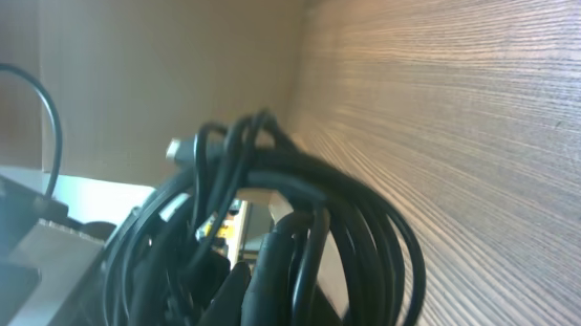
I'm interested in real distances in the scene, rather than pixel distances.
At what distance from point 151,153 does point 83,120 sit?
0.172m

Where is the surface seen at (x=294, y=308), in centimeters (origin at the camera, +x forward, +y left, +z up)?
(7.0, -0.1, -3.0)

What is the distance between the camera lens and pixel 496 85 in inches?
10.20

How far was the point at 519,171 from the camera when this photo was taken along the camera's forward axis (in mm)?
233

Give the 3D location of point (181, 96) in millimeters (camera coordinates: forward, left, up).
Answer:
(785, 256, 156)

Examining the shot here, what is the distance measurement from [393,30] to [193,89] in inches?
20.29

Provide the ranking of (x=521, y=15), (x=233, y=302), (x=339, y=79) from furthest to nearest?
(x=339, y=79) > (x=521, y=15) > (x=233, y=302)

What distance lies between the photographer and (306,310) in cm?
6.6

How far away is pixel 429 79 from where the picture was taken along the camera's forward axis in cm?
33.6

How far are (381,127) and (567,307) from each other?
0.828ft

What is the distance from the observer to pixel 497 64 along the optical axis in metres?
0.260

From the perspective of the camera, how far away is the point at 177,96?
0.783 metres

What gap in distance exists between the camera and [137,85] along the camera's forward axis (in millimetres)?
762

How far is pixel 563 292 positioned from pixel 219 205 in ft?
0.665

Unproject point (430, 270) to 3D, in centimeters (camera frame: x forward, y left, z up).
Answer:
(30.5, -12.2, -9.4)

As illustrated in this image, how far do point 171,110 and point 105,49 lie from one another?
194mm

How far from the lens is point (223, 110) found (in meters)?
0.815

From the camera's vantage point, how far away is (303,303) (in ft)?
0.228

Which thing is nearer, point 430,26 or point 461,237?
point 461,237

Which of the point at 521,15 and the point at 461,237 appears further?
the point at 461,237

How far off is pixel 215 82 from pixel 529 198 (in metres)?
0.689

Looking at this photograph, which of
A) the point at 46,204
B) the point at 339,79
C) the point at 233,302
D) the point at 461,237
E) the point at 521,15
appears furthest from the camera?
the point at 339,79

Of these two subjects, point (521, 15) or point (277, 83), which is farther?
point (277, 83)
